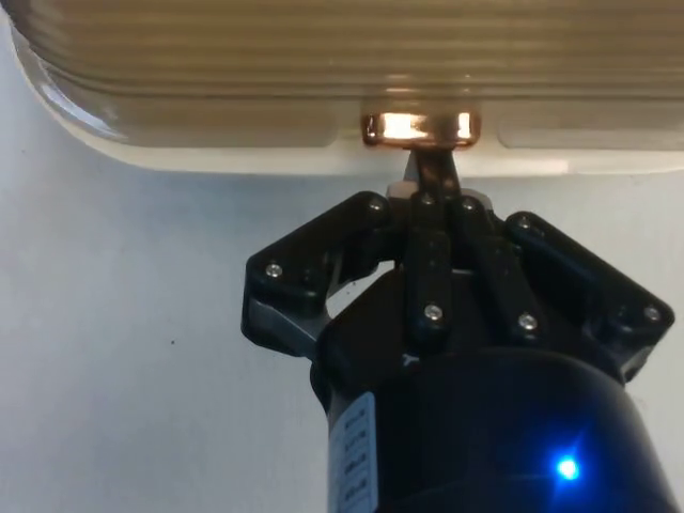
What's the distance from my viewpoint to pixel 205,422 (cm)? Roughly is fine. 52
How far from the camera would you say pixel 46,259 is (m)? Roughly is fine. 0.49
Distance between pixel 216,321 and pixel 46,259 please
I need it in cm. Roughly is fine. 13
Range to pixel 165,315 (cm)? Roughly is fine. 50
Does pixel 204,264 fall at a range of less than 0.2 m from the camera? no
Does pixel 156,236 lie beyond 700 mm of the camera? no
